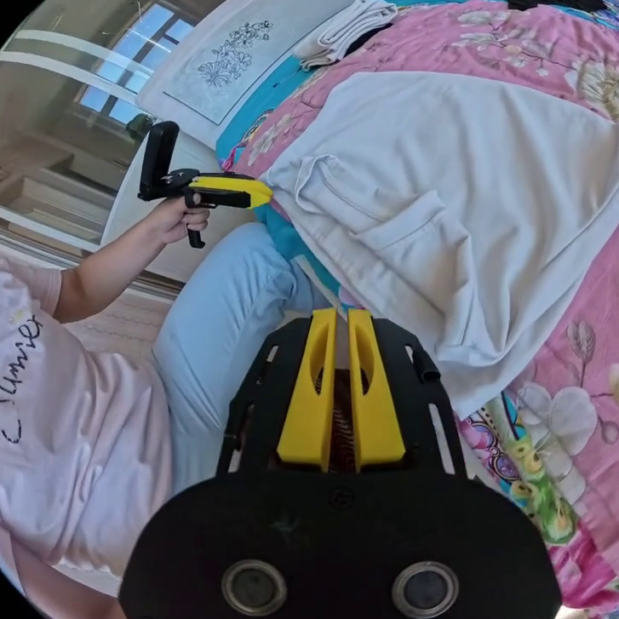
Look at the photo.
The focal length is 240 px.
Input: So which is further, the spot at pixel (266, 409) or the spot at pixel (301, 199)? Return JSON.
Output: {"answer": "spot at pixel (301, 199)"}
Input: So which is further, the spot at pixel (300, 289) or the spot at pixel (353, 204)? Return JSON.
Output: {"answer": "spot at pixel (300, 289)"}
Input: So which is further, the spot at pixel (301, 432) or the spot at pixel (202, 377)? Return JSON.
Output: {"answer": "spot at pixel (202, 377)"}
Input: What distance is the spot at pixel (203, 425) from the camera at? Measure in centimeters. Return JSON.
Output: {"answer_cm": 30.3}
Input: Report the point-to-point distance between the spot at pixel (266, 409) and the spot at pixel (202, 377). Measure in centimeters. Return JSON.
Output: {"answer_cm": 31.2}
